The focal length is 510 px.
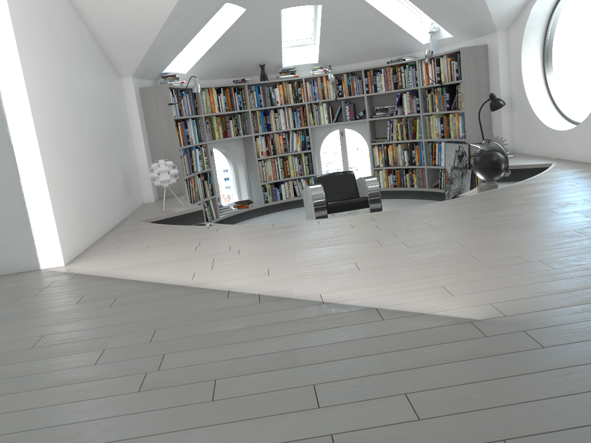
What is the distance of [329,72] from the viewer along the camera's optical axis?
7.68m

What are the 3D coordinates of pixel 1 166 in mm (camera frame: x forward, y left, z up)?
(3413, 1962, 261)

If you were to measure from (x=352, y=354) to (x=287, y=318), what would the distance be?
0.45 m

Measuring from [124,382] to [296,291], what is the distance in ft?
3.06

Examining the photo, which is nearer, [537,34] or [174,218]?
[174,218]

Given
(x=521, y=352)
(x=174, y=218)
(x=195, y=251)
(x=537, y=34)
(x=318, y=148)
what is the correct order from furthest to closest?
1. (x=318, y=148)
2. (x=537, y=34)
3. (x=174, y=218)
4. (x=195, y=251)
5. (x=521, y=352)

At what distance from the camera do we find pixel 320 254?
3.03m

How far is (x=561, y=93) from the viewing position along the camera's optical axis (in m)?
20.5

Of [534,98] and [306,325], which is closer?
[306,325]

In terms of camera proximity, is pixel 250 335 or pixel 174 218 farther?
pixel 174 218

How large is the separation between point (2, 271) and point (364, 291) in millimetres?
2625

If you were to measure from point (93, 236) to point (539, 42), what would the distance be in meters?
5.22

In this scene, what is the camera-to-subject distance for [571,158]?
522cm

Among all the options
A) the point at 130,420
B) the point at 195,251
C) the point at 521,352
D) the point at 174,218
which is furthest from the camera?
the point at 174,218

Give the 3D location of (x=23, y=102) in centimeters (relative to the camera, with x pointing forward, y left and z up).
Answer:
(335, 178, 68)

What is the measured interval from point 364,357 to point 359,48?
679 cm

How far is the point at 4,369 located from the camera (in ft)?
6.60

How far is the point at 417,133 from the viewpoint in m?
7.57

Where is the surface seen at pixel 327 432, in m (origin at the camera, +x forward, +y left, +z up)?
(1.36, -0.09, -0.60)

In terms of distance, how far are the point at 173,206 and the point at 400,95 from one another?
3.94 m

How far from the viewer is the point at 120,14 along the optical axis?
4.76 meters

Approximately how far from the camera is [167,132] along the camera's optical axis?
20.6 feet

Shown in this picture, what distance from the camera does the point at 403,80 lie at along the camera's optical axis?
7.52 m
